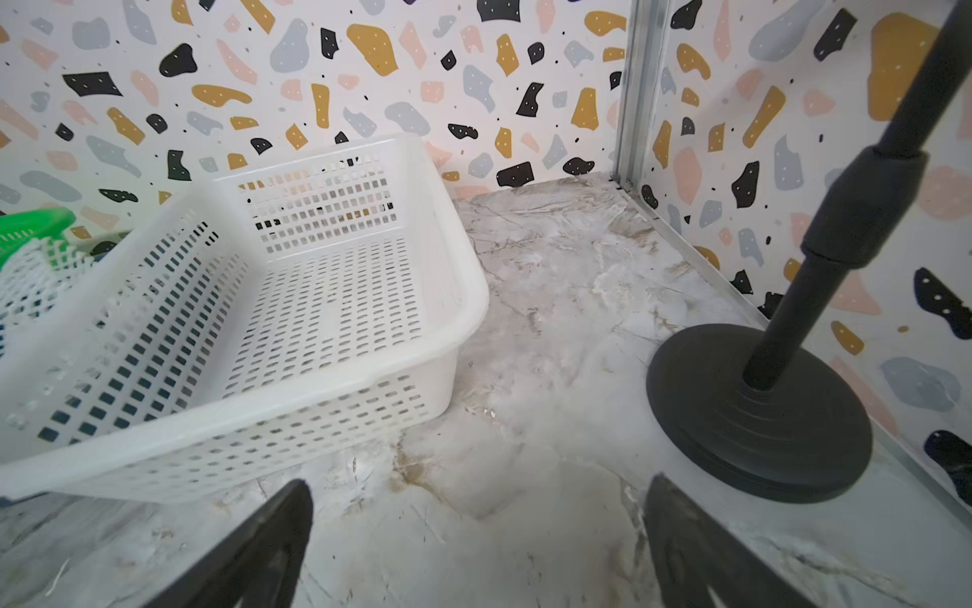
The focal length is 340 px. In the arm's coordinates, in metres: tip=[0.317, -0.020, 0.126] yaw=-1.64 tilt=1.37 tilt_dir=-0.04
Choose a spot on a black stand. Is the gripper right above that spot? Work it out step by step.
Black stand: at (757, 417)
Going straight down, the gripper lands: below the image
Error right in the image ≈ 0.152 m
Error up in the image ≈ 0.077 m
Image right, in the arm's axes = (cos(yaw), sin(yaw)) = (cos(-1.64), sin(-1.64)) = (-0.069, -0.998)
Image up, in the arm's axes = (-sin(yaw), cos(yaw)) = (0.998, -0.069)
Move = error right × image right + error up × image up = 0.152 × (-0.069, -0.998) + 0.077 × (0.998, -0.069) = (0.066, -0.157) m
Goal = tip + move = (0.317, -0.020) + (0.066, -0.157) = (0.383, -0.177) m
Distance to move = √(0.066² + (-0.157)²) = 0.170 m
Lined up (within 0.02 m)? 0.170 ≥ 0.02, so no
